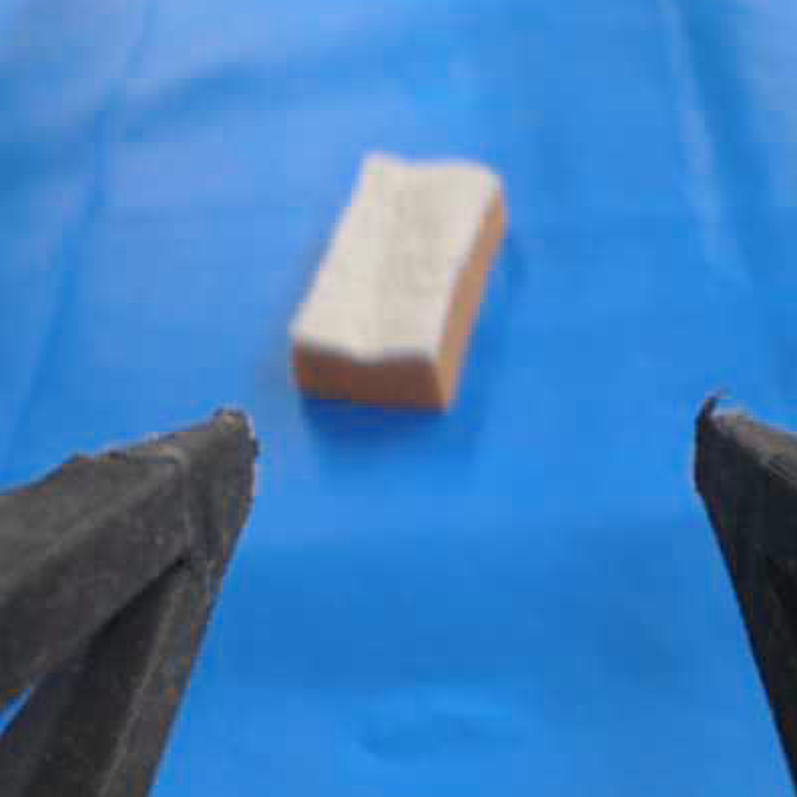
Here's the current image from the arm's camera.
[request] Can I get the width of the sponge?
[reply] It measures about 6.1 centimeters.
